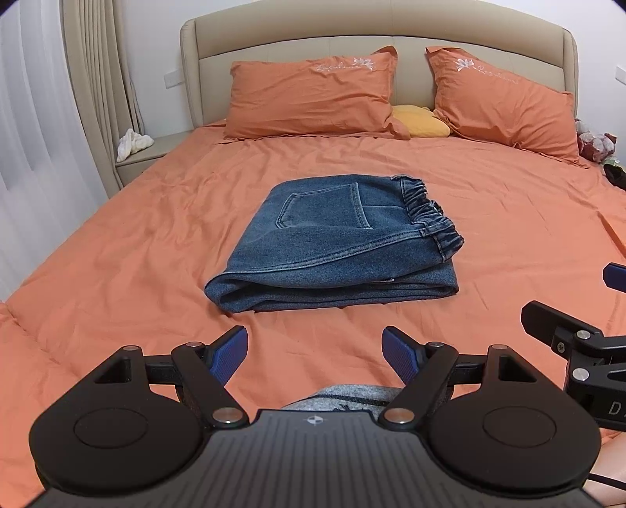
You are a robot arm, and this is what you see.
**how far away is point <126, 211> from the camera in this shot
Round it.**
~0.48 m

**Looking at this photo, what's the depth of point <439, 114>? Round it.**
~0.87 m

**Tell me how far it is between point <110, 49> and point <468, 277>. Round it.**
~1.83 m

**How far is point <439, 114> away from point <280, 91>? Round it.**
~0.57 m

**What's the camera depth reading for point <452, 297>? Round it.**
~0.32 m

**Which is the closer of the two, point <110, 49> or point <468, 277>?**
point <468, 277>

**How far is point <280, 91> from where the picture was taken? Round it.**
~0.90 m

